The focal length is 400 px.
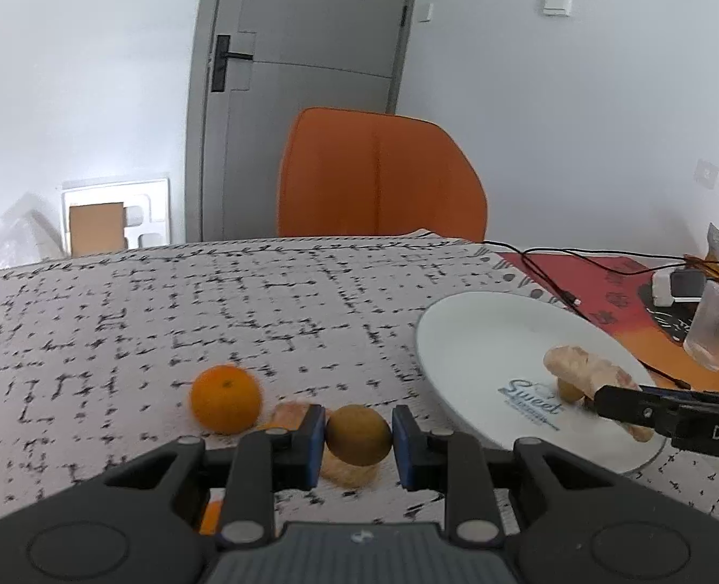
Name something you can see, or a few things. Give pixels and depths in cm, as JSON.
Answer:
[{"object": "small brownish-green round fruit", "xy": [358, 434], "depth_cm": 13.0}, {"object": "patterned tablecloth", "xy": [150, 310], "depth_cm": 30.7}]

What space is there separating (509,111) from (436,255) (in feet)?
2.81

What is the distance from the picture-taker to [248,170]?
1.55 m

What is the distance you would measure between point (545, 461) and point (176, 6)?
169.1cm

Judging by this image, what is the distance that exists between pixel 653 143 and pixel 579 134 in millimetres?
223

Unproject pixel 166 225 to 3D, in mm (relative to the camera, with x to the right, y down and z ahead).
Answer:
(-783, -281, 1486)

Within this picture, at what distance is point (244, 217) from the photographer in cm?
162.9

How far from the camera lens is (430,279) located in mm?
431

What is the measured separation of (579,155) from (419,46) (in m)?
0.94

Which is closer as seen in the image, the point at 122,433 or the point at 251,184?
the point at 122,433

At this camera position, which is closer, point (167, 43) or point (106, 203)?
point (167, 43)

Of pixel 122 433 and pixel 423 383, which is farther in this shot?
pixel 423 383

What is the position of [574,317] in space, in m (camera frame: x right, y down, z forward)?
(0.198, 0.021, 0.332)

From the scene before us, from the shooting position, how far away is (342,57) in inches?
57.81

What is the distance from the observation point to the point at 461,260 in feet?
1.60

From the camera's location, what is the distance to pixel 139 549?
0.04 m

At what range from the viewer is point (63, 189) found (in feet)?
4.09

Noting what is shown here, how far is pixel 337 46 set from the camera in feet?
4.72
